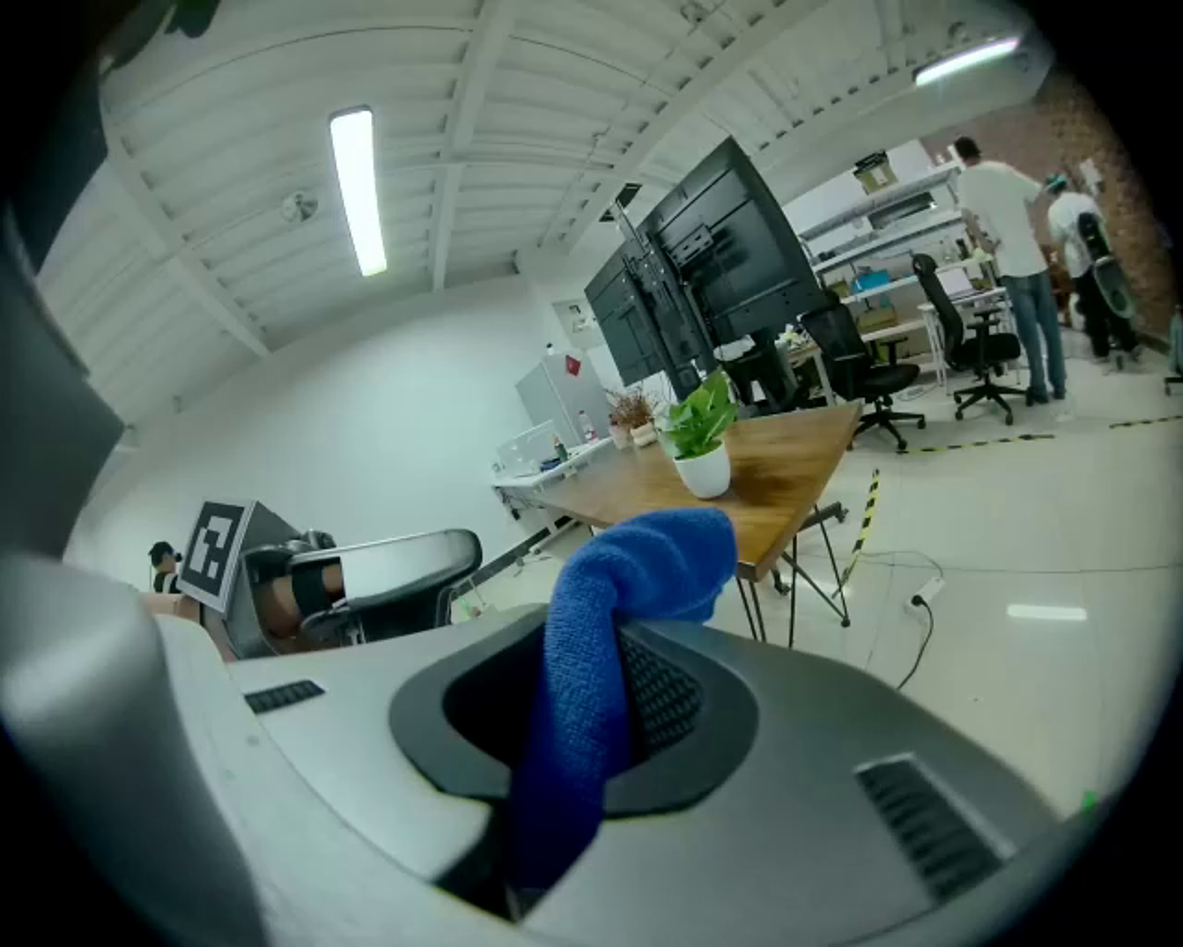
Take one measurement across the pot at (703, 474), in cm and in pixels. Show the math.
Actual size ≈ 8.8 cm
Opposite edges: (684, 482), (731, 464)
Apparent size = √((731 − 684)² + (482 − 464)²) = 50 px
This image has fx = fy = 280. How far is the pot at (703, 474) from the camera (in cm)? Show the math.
Depth = focal length × actual size ÷ apparent size = 280 × 8.8 ÷ 50 = 49.3 cm
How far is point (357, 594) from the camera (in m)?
0.113
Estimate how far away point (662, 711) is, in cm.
6.3
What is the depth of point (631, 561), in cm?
10.0
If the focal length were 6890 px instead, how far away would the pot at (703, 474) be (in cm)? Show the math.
Depth = focal length × actual size ÷ apparent size = 6890 × 8.8 ÷ 50 = 1212.6 cm
